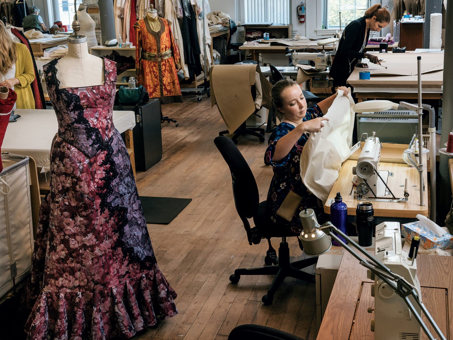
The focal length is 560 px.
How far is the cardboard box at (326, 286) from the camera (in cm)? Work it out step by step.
Edge pixels: (340, 246), (317, 325)
Real size ~ 36.4 cm
Size in the image = sqrt((340 - 317)**2 + (325 - 246)**2) = 82 px
Depth = focal length * real size / size in the image = 560 * 36.4 / 82 = 248.6 cm
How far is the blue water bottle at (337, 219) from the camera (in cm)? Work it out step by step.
Edge pixels: (338, 192), (338, 246)
Real size ~ 24.0 cm
Size in the image = 246 - 192 = 54 px
Depth = focal length * real size / size in the image = 560 * 24.0 / 54 = 248.9 cm
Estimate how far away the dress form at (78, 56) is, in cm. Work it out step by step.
Edge pixels: (77, 20), (77, 87)
Real size ~ 32.8 cm
Size in the image = 87 - 20 = 67 px
Depth = focal length * real size / size in the image = 560 * 32.8 / 67 = 274.1 cm
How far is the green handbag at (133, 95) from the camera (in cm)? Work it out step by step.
Edge pixels: (117, 95), (149, 95)
Real size ~ 29.9 cm
Size in the image = 149 - 117 = 32 px
Depth = focal length * real size / size in the image = 560 * 29.9 / 32 = 523.2 cm
